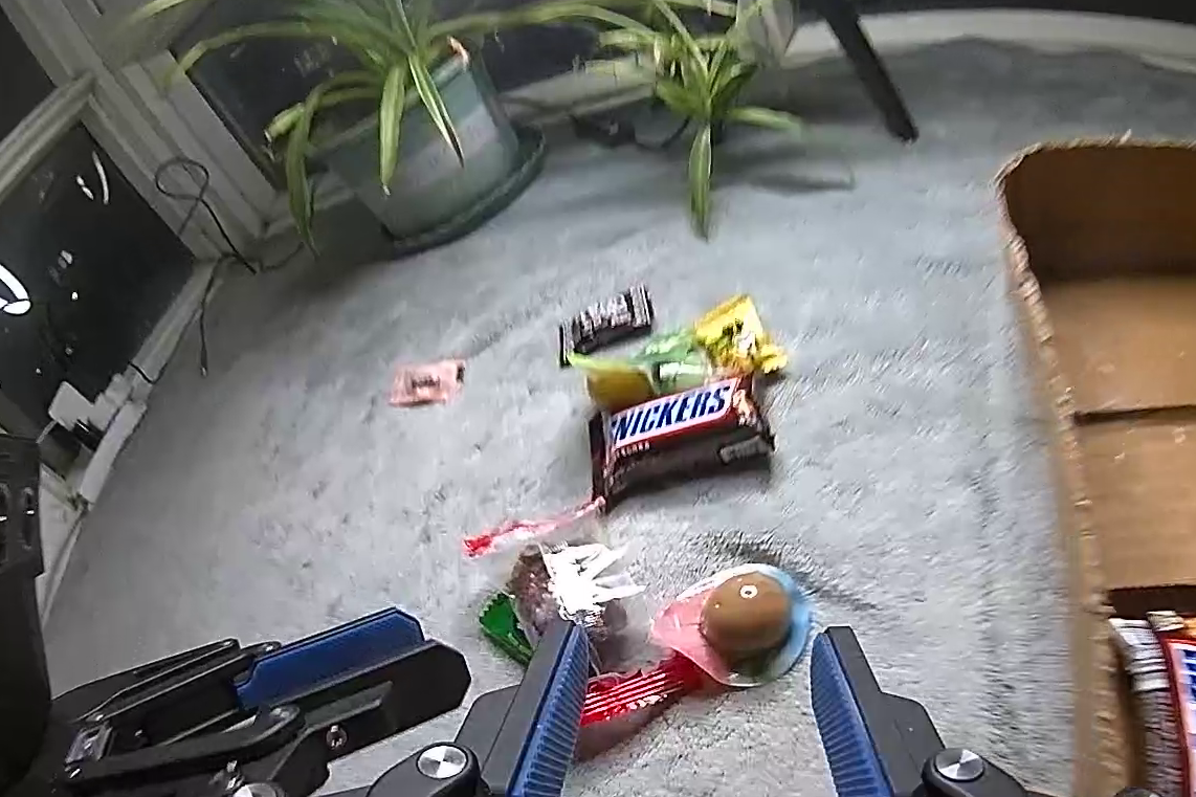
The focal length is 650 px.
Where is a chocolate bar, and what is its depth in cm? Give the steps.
Location: (627, 313)
Endpoints: (560, 344), (652, 305)
Span in the image = √((652 - 560)² + (344 - 305)²) = 100 px
Physical span ≈ 5.0 cm
Distance = focal length × physical span / span in the image = 650 × 5.0 / 100 = 32.5 cm
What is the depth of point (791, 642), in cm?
19.7
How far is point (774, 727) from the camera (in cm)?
18.6
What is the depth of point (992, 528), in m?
0.20
